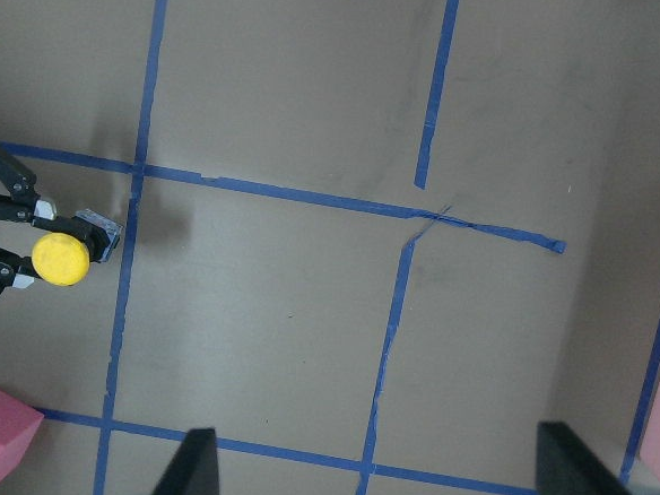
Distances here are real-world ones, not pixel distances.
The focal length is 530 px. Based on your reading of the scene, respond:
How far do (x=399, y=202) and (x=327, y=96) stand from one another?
0.361ft

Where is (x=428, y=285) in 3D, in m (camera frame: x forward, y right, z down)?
(0.464, 0.088, 0.034)

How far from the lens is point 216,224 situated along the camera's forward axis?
1.514 ft

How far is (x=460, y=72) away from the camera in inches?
17.43

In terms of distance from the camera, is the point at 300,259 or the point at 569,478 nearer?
the point at 569,478

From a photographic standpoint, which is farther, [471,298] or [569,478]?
[471,298]

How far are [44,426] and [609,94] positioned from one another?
58.4 centimetres

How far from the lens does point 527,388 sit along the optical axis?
0.473 m

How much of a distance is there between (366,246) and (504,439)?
218 mm

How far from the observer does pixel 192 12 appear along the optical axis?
442mm

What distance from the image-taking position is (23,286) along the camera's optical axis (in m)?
0.365

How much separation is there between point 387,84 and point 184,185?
195 millimetres

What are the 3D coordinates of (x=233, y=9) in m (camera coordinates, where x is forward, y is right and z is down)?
(0.441, -0.081, -0.200)

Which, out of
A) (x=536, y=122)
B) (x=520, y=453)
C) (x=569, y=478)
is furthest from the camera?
(x=520, y=453)

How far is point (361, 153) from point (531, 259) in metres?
0.176

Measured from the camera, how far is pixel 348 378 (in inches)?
18.69

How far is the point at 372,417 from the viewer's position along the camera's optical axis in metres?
0.479

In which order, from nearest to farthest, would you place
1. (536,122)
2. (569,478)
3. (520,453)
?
(569,478)
(536,122)
(520,453)

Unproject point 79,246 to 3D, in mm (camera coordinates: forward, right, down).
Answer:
(363, -173, 0)

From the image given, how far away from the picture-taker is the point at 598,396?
472 mm

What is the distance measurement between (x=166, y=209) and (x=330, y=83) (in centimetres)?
17.9

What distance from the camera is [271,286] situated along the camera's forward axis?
46.7 centimetres
